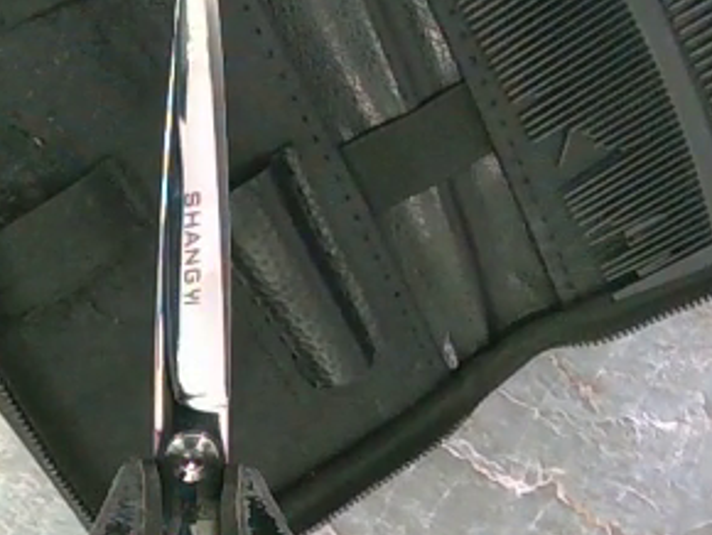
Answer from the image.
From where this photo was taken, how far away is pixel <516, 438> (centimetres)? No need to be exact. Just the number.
26
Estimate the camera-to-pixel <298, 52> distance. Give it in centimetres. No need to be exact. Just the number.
21
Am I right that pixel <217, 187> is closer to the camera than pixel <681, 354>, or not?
yep
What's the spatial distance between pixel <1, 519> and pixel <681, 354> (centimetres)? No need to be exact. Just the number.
18
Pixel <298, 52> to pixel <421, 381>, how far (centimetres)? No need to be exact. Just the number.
8
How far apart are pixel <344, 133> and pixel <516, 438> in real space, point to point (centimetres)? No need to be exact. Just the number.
10
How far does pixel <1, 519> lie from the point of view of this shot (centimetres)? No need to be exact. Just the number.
22
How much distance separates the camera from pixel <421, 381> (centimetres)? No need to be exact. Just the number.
23
